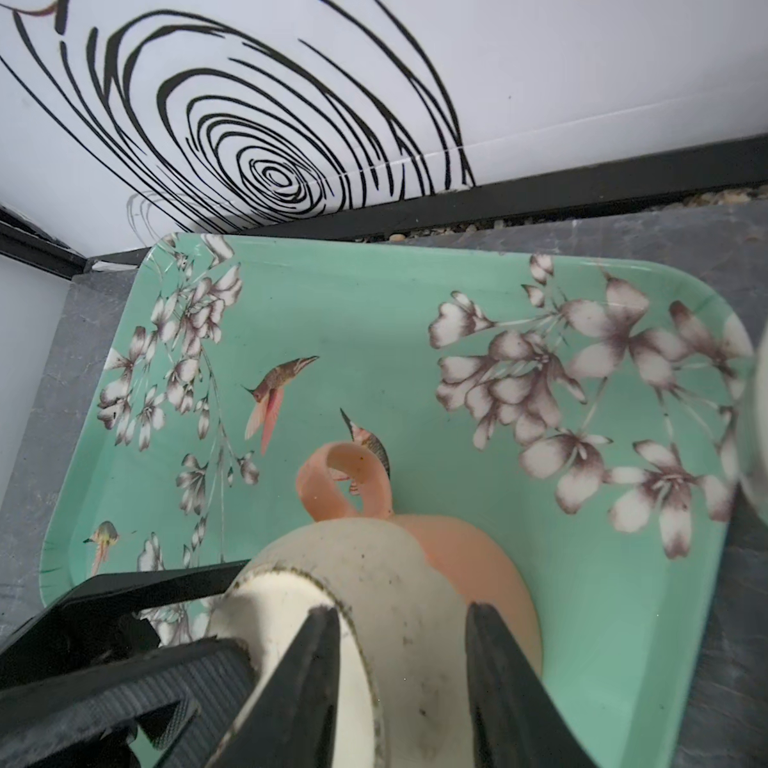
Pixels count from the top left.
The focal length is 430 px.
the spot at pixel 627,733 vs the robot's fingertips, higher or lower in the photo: lower
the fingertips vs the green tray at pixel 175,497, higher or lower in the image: lower
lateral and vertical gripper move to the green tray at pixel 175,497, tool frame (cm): left by 16.8 and down by 12.0
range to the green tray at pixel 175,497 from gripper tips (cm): 27.4
